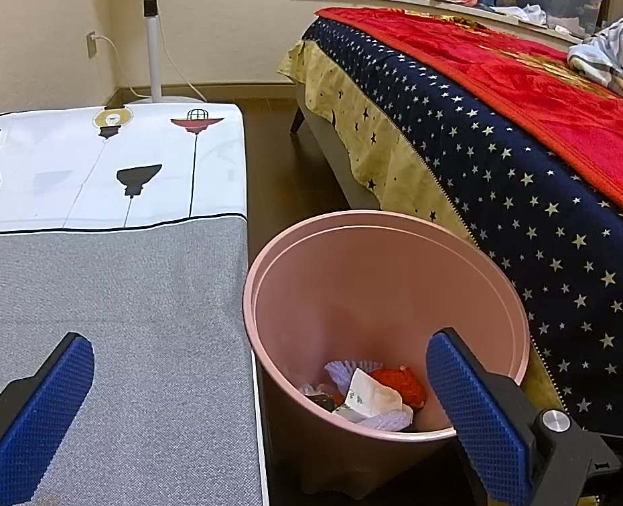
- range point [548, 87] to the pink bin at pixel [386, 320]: 36.7 centimetres
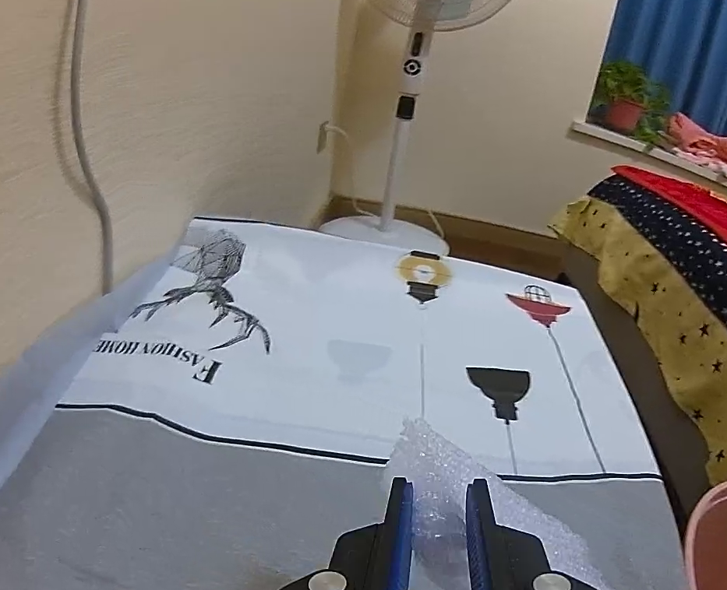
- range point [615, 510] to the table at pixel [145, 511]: 30.3 centimetres
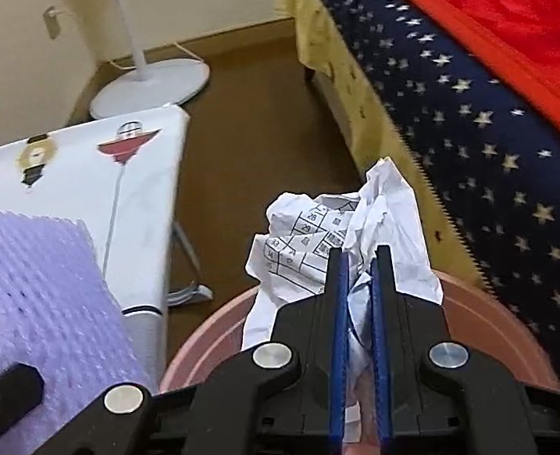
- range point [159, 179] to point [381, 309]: 39.1 centimetres
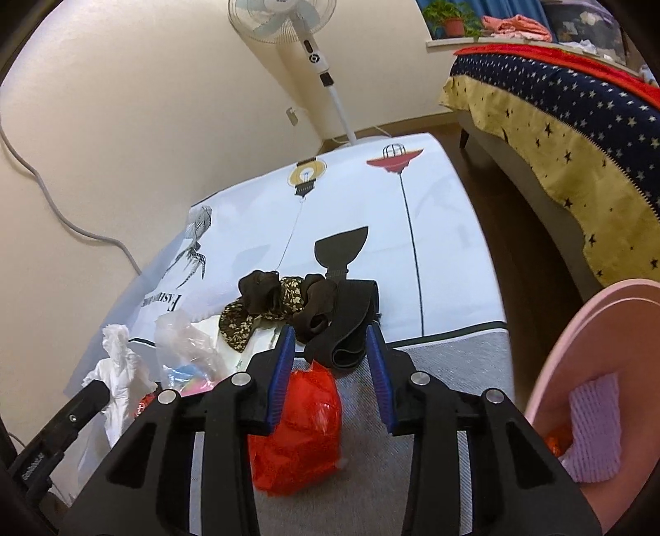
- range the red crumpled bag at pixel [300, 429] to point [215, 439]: 7.3 centimetres
